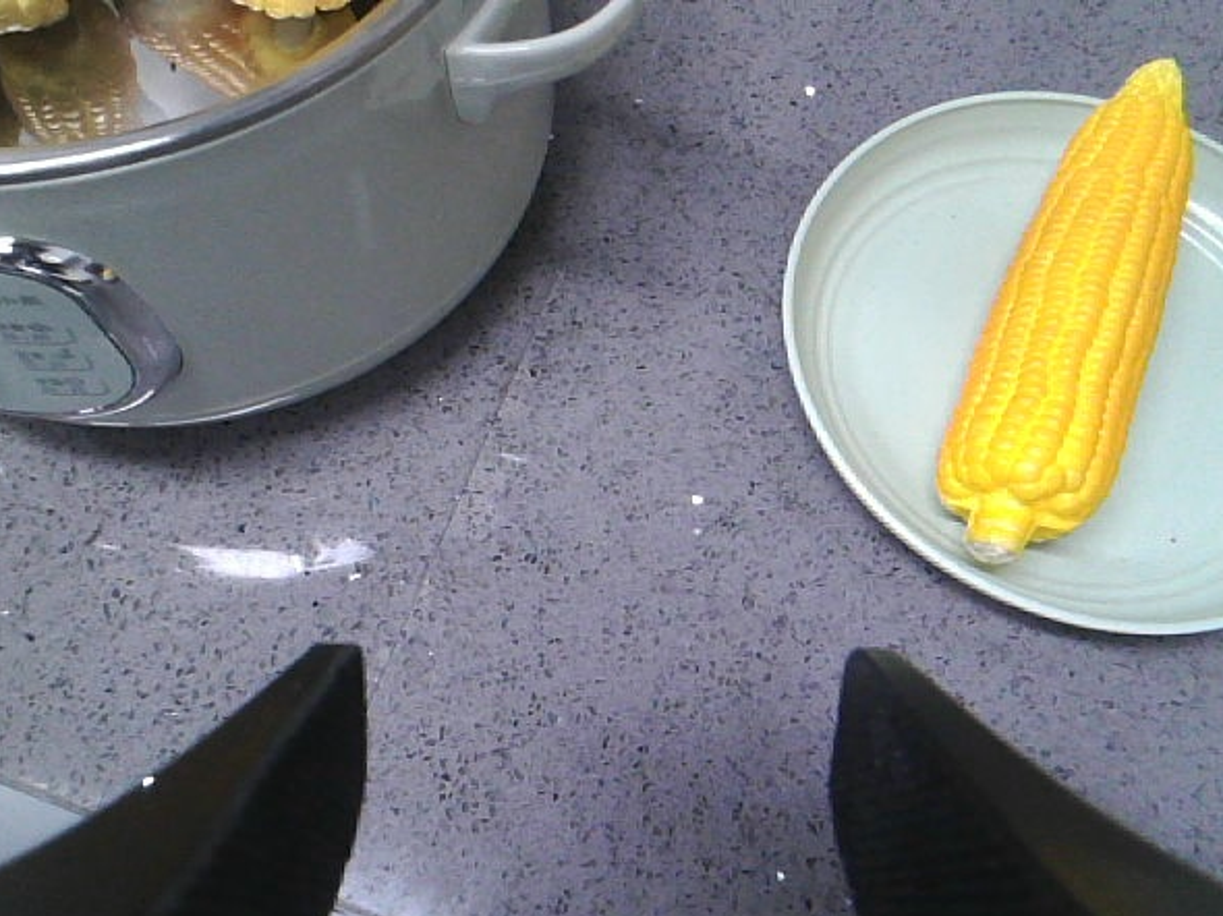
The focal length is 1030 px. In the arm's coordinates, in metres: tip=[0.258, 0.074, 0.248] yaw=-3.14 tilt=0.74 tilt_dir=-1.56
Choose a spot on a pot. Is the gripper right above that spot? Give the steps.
Pot: at (202, 260)
Spot straight below the gripper: (597, 806)
Offset right in the picture ≈ -0.098 m
Offset up in the picture ≈ 0.118 m
Picture right, in the arm's axes = (cos(yaw), sin(yaw)) = (cos(-3.14), sin(-3.14)) = (-1.000, -0.002)
Picture up, in the arm's axes = (-sin(yaw), cos(yaw)) = (0.002, -1.000)
Move = offset right × picture right + offset up × picture up = -0.098 × (-1.000, -0.002) + 0.118 × (0.002, -1.000) = (0.098, -0.118) m
Goal = tip + move = (0.258, 0.074) + (0.098, -0.118) = (0.356, -0.044) m
Length of the move = √(0.098² + (-0.118)²) = 0.153 m
Lined up (within 0.02 m)? 0.153 ≥ 0.02, so no
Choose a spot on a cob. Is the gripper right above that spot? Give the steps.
Cob: at (1035, 436)
Spot straight below the gripper: (597, 806)
Offset right in the picture ≈ 0.121 m
Offset up in the picture ≈ 0.100 m
Picture right, in the arm's axes = (cos(yaw), sin(yaw)) = (cos(-3.14), sin(-3.14)) = (-1.000, -0.002)
Picture up, in the arm's axes = (-sin(yaw), cos(yaw)) = (0.002, -1.000)
Move = offset right × picture right + offset up × picture up = 0.121 × (-1.000, -0.002) + 0.100 × (0.002, -1.000) = (-0.121, -0.100) m
Goal = tip + move = (0.258, 0.074) + (-0.121, -0.100) = (0.137, -0.026) m
Length of the move = √((-0.121)² + (-0.100)²) = 0.157 m
Lined up (within 0.02 m)? 0.157 ≥ 0.02, so no
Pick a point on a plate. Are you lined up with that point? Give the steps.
Plate: at (902, 249)
Spot straight below the gripper: (597, 806)
Offset right in the picture ≈ 0.104 m
Offset up in the picture ≈ 0.190 m
Picture right, in the arm's axes = (cos(yaw), sin(yaw)) = (cos(-3.14), sin(-3.14)) = (-1.000, -0.002)
Picture up, in the arm's axes = (-sin(yaw), cos(yaw)) = (0.002, -1.000)
Move = offset right × picture right + offset up × picture up = 0.104 × (-1.000, -0.002) + 0.190 × (0.002, -1.000) = (-0.104, -0.190) m
Goal = tip + move = (0.258, 0.074) + (-0.104, -0.190) = (0.154, -0.116) m
Length of the move = √((-0.104)² + (-0.190)²) = 0.217 m
Lined up (within 0.02 m)? 0.217 ≥ 0.02, so no
